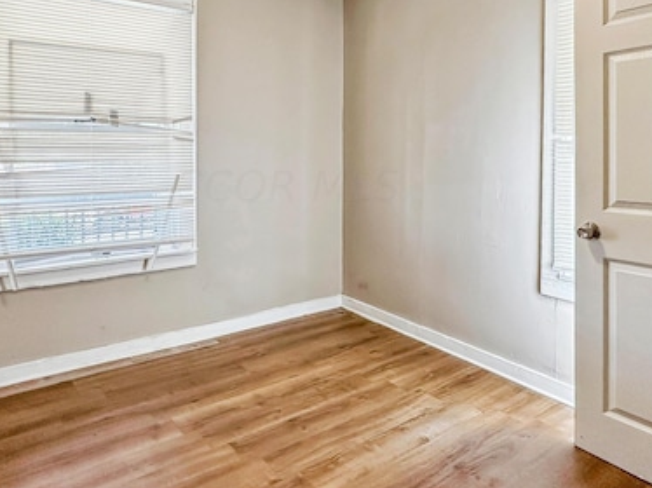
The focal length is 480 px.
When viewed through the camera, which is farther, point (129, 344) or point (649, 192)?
point (129, 344)

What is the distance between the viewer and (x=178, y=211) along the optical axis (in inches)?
122

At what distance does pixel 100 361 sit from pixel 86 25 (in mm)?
2017

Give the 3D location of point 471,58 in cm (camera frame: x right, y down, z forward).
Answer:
(87, -114, 286)

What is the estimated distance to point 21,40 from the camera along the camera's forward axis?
237cm

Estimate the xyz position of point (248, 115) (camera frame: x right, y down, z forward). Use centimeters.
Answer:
(-57, -93, 331)

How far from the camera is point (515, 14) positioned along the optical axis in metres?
2.61

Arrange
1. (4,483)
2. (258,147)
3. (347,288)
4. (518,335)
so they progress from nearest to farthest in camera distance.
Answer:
(4,483)
(518,335)
(258,147)
(347,288)

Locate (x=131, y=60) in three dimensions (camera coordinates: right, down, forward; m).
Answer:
(-1.20, -1.14, 2.74)

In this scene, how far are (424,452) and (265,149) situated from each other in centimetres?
217

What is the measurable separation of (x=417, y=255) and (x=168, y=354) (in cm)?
179

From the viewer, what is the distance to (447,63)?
301cm

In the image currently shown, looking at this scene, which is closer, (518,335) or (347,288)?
(518,335)

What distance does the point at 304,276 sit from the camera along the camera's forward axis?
151 inches

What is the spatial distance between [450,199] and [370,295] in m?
1.07

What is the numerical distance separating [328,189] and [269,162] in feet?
2.01

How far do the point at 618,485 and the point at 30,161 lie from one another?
3111mm

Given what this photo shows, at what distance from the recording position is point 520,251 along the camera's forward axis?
2.82 m

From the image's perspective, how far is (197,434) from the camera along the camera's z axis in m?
2.28

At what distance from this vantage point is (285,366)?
2.98 m

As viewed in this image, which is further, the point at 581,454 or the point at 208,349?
the point at 208,349

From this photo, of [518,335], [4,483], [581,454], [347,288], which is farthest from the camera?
[347,288]

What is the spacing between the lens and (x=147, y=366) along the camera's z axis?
292cm
